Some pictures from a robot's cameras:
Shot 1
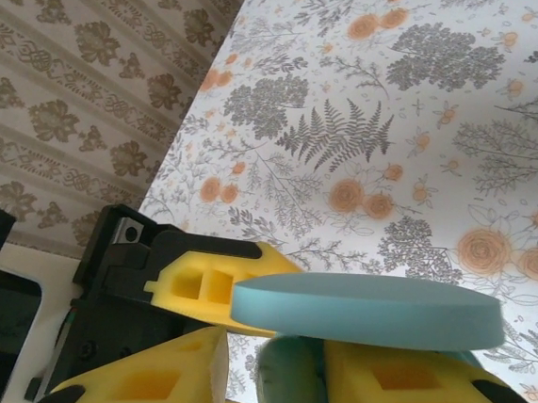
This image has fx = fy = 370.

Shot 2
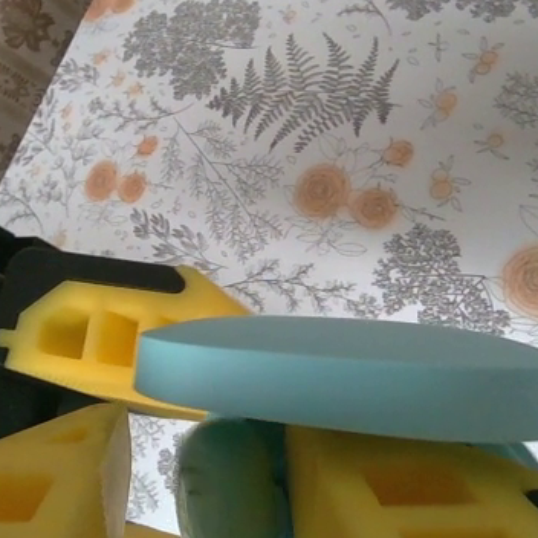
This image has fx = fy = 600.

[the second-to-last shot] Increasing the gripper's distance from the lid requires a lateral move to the left.
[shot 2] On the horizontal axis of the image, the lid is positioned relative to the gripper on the right.
